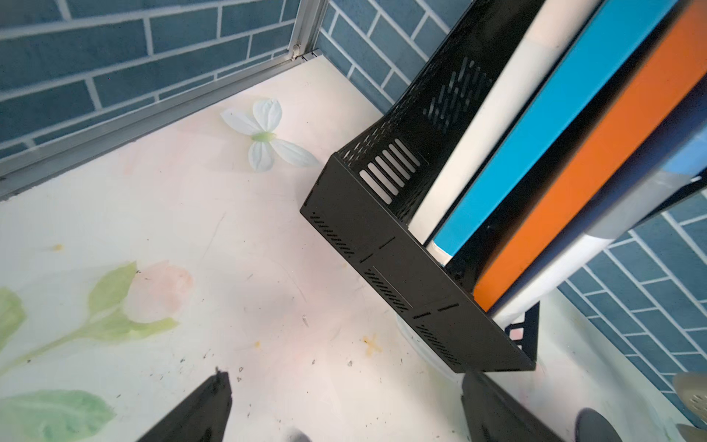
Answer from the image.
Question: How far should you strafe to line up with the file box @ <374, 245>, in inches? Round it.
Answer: 1 in to the right.

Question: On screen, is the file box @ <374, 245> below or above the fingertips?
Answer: Above.

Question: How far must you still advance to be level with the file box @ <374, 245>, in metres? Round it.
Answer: 0.15 m.

